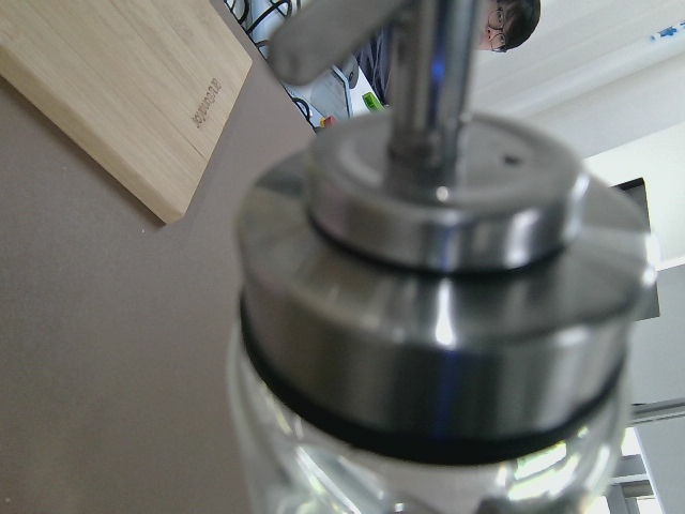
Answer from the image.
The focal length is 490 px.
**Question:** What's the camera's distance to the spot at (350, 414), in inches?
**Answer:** 10.2

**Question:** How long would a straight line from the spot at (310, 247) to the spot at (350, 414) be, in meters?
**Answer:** 0.101

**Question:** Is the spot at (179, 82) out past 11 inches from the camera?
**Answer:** Yep

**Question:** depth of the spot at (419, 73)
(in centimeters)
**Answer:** 25.4

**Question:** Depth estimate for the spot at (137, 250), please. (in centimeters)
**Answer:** 31.9

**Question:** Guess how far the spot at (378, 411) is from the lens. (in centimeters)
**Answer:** 25.5

